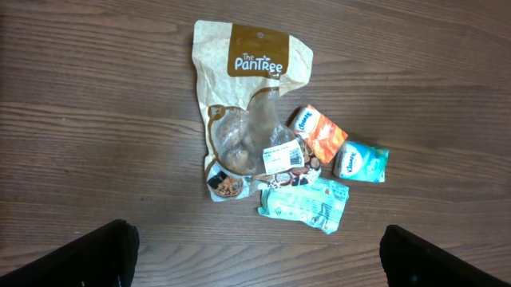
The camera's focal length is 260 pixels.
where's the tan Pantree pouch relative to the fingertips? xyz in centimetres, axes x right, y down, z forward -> (-0.3, -12.6, 19.1)
